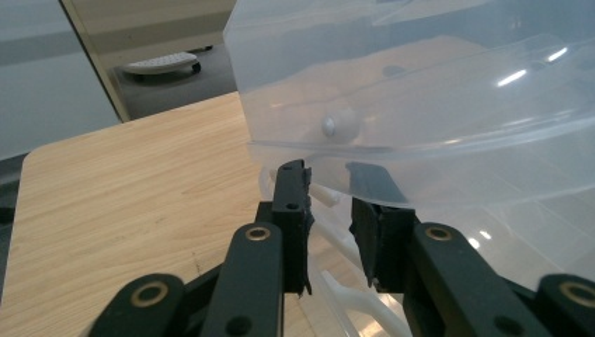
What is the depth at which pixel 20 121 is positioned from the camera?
113.9cm

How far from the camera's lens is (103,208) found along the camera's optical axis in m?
0.317

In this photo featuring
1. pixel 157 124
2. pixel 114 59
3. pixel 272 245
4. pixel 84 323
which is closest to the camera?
pixel 272 245

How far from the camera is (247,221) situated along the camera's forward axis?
303mm

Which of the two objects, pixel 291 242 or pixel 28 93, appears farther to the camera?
pixel 28 93

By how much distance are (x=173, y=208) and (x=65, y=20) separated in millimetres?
1121

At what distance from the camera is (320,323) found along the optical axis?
9.09 inches

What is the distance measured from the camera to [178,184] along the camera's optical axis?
0.342 m

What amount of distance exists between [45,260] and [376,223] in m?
0.322

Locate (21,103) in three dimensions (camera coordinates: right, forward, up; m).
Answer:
(-1.010, 1.108, 0.238)

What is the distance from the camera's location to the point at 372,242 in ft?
0.272

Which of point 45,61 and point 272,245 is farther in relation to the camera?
point 45,61

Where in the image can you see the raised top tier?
(421, 106)

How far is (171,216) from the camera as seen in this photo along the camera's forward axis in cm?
30.8

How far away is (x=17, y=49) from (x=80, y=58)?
0.171m

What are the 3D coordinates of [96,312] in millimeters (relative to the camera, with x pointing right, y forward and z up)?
(-159, 238, -115)

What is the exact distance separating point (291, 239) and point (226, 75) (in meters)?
1.876

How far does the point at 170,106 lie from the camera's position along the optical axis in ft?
5.142
